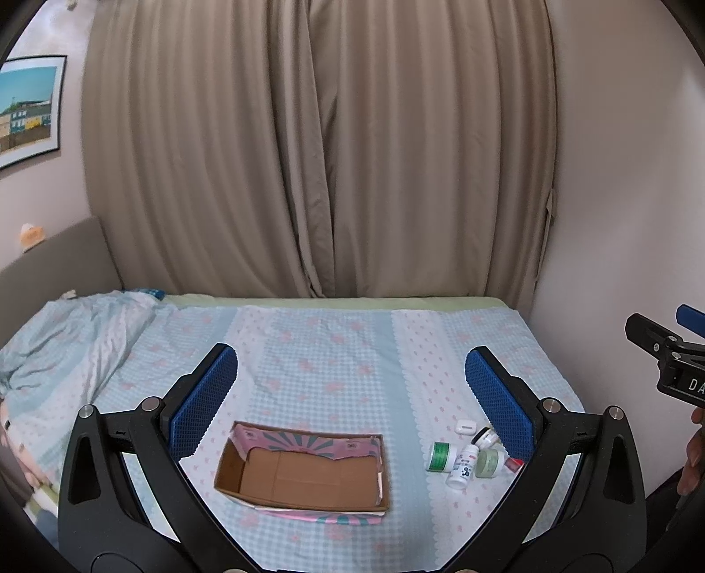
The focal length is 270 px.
i need the depth for the spot at (417, 243)
Use a full sentence. The camera sees the spot at (417, 243) at a depth of 1029 mm.
i need the depth for the spot at (236, 455)
Use a full sentence. The camera sees the spot at (236, 455) at a depth of 467 mm.
i need the depth for the spot at (573, 228)
Use a full sentence. The camera sees the spot at (573, 228) at a depth of 782 mm.
i need the depth for the spot at (535, 333)
Use a full sentence. The camera sees the spot at (535, 333) at a depth of 1008 mm.
i need the depth for the spot at (458, 431)
Use a full sentence. The camera sees the spot at (458, 431) at a depth of 571 mm.
i need the depth for the spot at (498, 234)
Use a full sentence. The camera sees the spot at (498, 234) at a depth of 1053 mm.
I need the actual distance from the spot at (518, 270) to the spot at (573, 228), not the on-screen one. Use a full sentence. The segment joining the spot at (518, 270) and the spot at (573, 228) has a length of 354 mm.
Given 500 mm, is the spot at (518, 270) nearer the camera than that? Reply YES or NO. NO.
